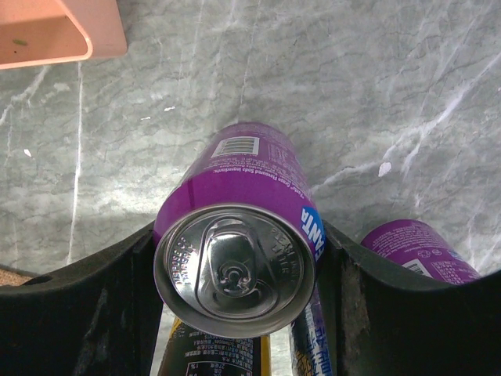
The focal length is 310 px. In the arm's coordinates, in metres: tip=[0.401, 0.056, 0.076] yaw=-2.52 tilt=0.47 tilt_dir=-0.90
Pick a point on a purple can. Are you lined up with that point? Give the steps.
Purple can: pixel (239, 236)
Where the gripper would land: (249, 220)
Offset right in the picture ≈ -0.001 m
Offset up in the picture ≈ 0.022 m, after correcting for the viewing angle (in raw pixels, the point is below the landing spot)
Picture right, in the arm's axes = (cos(yaw), sin(yaw)) = (cos(-2.52), sin(-2.52)) = (-0.813, -0.582)
Picture up, in the arm's axes = (-sin(yaw), cos(yaw)) = (0.582, -0.813)
Move = offset right * picture right + offset up * picture up = -0.001 * (-0.813, -0.582) + 0.022 * (0.582, -0.813) = (0.014, -0.017) m
Target = tip + move = (0.401, 0.056) + (0.014, -0.017) = (0.415, 0.039) m
Length of the move = sqrt(0.014^2 + (-0.017)^2) = 0.022 m
Lined up (within 0.02 m)? 0.022 >= 0.02, so no
